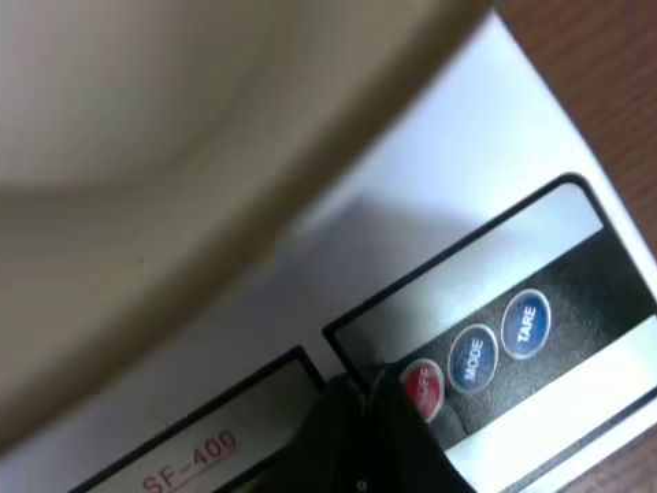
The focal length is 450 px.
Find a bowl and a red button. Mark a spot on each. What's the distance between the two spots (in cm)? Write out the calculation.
Bowl: at (88, 137), depth ≈ 10.0 cm
Red button: at (423, 390), depth ≈ 9.9 cm
Offset in the image plane ≈ 9.5 cm
Depth offset = 10.0 - 9.9 = 0.1 cm
Total distance = √(offset in the image plane² + depth offset²) = √(9.5² + 0.1²) = 9.5 cm
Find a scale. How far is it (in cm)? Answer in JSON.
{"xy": [474, 130], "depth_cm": 9.9}
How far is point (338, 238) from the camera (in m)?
0.098
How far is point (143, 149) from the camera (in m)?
0.102
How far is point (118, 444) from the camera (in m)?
0.095
